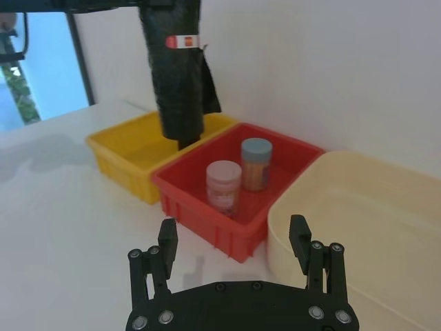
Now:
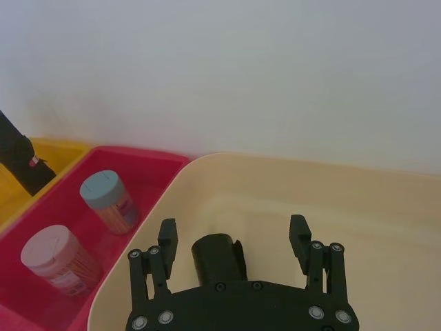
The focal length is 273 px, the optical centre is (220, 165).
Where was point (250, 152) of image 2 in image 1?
[380, 158]
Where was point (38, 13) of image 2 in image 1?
[257, 16]
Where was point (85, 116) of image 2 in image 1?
[243, 97]
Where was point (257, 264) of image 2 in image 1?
[368, 243]
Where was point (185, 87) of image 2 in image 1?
[349, 95]
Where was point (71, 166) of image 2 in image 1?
[223, 130]
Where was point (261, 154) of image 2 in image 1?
[389, 163]
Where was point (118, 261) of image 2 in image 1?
[282, 195]
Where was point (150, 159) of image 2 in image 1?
[289, 143]
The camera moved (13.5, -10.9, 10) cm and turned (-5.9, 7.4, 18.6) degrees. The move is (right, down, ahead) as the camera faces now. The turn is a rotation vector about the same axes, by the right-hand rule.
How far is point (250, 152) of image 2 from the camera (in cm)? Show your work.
In image 1: (380, 158)
Lens distortion: small
Without the rotation = (380, 158) rotated by (5.9, -7.4, -18.6) degrees = (324, 88)
Parallax in x = 324 - 250 = 74 px
Pixels from centre = 324 - 220 = 104 px
Depth = (focal length * move right - pixels from centre * move ahead) / parallax = (273 * 13.5 - 104 * 10) / 74 = (3685.5 - 1040) / 74 = 2645.5 / 74 = 35.8 cm
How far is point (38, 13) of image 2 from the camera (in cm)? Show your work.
In image 1: (257, 16)
Lens distortion: small
Without the rotation = (257, 16) rotated by (5.9, -7.4, -18.6) degrees = (166, -21)
Parallax in x = 166 - 38 = 128 px
Pixels from centre = 166 - 220 = -54 px
Depth = (focal length * move right - pixels from centre * move ahead) / parallax = (273 * 13.5 - (-54) * 10) / 128 = (3685.5 - (-540)) / 128 = 4225.5 / 128 = 33.0 cm
